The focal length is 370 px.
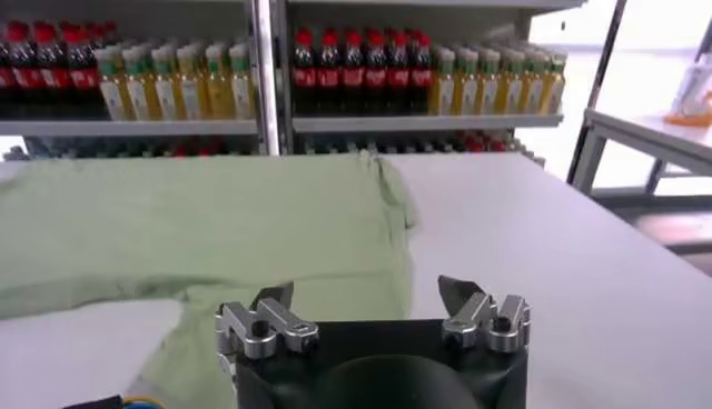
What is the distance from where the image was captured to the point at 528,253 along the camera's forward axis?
1.232 feet

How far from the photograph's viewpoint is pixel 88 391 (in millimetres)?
226

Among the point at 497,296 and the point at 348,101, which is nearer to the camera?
the point at 497,296

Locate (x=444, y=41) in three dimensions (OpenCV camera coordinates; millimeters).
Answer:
(308, -612, 1345)

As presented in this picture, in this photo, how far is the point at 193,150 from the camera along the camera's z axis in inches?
48.77

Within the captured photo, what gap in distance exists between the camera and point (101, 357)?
0.250 metres

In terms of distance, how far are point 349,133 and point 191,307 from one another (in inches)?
45.24

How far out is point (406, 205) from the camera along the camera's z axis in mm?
462

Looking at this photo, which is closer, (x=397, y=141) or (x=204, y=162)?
(x=204, y=162)

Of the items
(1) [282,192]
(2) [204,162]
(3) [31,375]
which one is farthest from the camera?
(2) [204,162]

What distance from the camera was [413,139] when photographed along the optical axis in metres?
1.431

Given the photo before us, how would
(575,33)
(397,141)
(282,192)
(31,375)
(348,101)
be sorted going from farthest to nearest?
(575,33)
(397,141)
(348,101)
(282,192)
(31,375)

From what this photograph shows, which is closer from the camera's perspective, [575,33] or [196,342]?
[196,342]

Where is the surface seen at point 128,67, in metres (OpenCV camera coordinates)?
(-0.651, -0.398, 1.026)

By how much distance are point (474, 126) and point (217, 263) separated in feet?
3.352

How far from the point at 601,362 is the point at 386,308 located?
0.155 m

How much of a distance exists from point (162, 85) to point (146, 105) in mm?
81

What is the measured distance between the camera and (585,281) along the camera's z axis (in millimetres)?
336

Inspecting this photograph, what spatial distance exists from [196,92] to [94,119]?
0.306 meters

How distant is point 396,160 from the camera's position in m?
0.623

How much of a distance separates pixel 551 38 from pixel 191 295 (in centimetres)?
166.5

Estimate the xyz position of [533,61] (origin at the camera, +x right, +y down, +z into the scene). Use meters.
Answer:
(0.541, -0.460, 1.145)

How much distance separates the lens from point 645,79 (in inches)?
72.56
